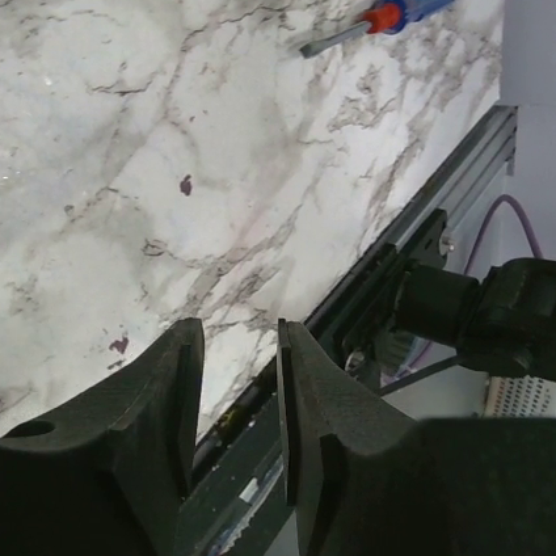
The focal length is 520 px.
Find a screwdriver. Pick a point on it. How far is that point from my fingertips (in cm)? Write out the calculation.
Where the fingertips would meet: pixel (239, 332), depth ≈ 14.9 cm
Screwdriver: pixel (408, 5), depth ≈ 31.9 cm
Forward = object depth − fingertip depth = 31.9 − 14.9 = 17.0 cm
Right of the fingertips ≈ 9.8 cm
Down from the fingertips ≈ -18.3 cm
Distance = √(forward² + right² + down²) = √(17.0² + 9.8² + (-18.3)²) = 26.8 cm
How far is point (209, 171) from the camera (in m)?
0.251
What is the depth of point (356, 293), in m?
0.400
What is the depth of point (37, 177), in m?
0.184
